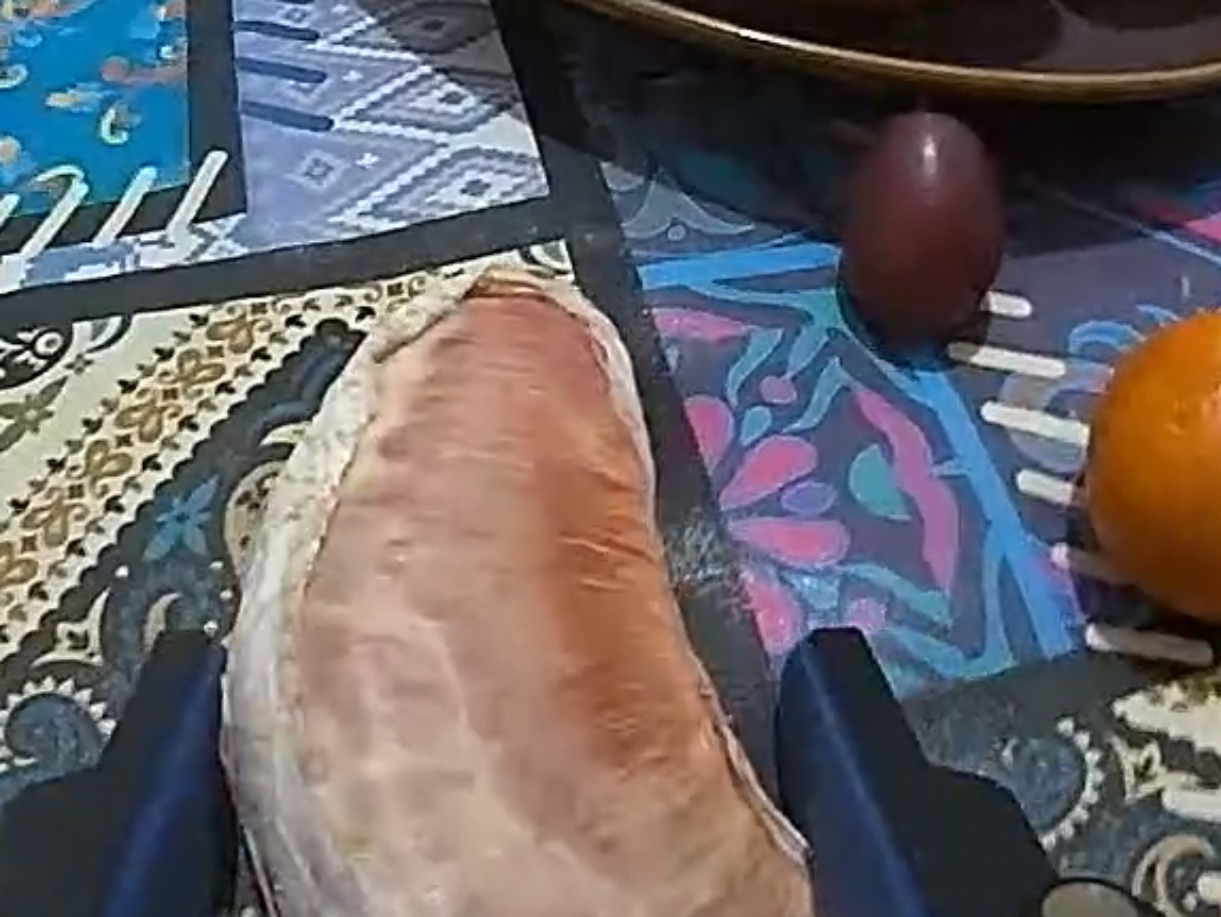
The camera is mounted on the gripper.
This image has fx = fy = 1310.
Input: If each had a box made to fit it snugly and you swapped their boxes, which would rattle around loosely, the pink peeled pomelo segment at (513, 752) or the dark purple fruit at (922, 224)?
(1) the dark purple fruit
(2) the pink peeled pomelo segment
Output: 1
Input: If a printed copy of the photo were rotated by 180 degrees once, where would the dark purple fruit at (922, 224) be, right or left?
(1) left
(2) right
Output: 1
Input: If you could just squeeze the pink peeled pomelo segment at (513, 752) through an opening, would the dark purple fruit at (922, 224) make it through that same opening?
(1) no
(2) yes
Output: 2
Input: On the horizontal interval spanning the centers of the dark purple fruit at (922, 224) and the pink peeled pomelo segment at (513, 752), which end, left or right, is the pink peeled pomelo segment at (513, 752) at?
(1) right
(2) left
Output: 2
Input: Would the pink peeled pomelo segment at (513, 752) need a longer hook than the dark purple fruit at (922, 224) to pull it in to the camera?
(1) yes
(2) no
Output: 2
